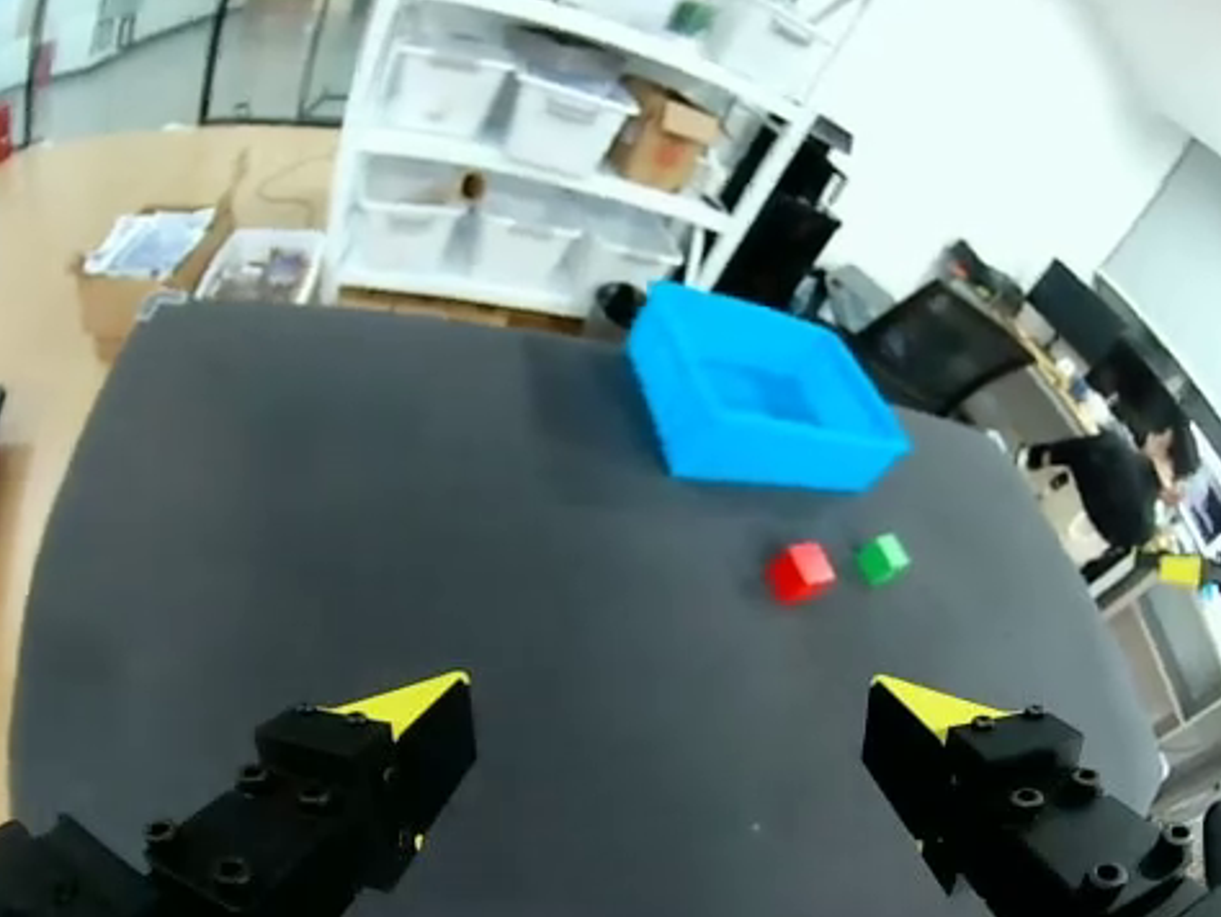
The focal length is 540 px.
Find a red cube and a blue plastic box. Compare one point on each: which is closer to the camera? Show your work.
Red cube: pixel (804, 573), depth ~ 36.1 cm
Blue plastic box: pixel (758, 395), depth ~ 53.2 cm
Comparison: 36.1 < 53.2
Closer to the camera: red cube
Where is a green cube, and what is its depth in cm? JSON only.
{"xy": [884, 560], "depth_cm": 42.0}
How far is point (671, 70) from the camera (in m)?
1.411
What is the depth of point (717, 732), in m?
0.285
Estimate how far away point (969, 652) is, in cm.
43.8
